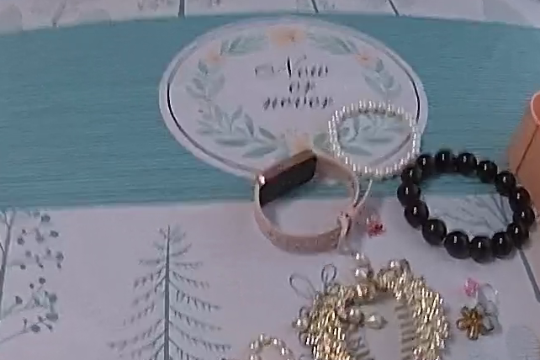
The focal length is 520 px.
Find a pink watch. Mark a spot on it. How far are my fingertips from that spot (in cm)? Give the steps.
Where the fingertips would meet: at (235, 350), depth ≈ 13.1 cm
Pink watch: at (304, 166), depth ≈ 30.9 cm
Forward = object depth - fingertip depth = 30.9 - 13.1 = 17.8 cm
Right of the fingertips ≈ 4.1 cm
Down from the fingertips ≈ -6.4 cm
Straight-line distance = √(forward² + right² + down²) = √(17.8² + 4.1² + (-6.4)²) = 19.4 cm
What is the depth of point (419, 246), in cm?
29.3
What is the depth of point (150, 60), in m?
0.41
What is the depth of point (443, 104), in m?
0.38
